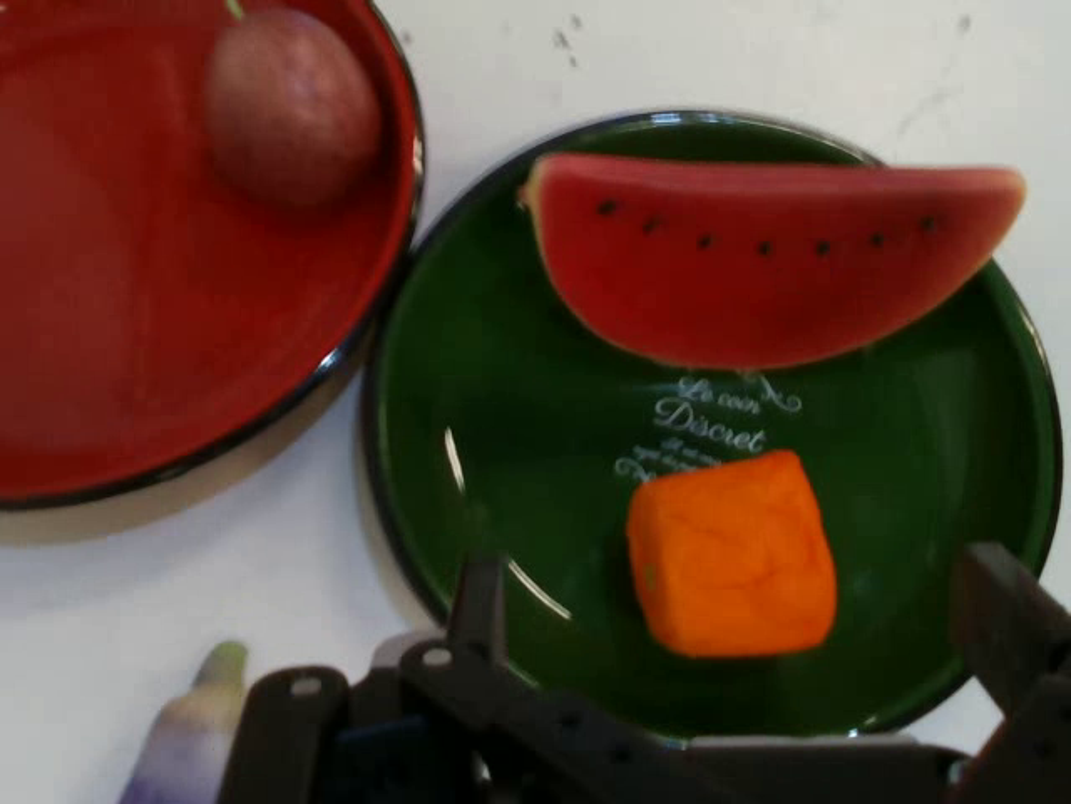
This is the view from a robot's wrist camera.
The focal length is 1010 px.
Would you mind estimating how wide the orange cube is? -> Looks like 6.0 centimetres.
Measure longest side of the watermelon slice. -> 13.7 centimetres end to end.
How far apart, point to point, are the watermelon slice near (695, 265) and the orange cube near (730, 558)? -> Roughly 9.4 centimetres.
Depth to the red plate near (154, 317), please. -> 36.4 centimetres from the camera.
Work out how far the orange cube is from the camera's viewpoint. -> Close to 28.1 centimetres.
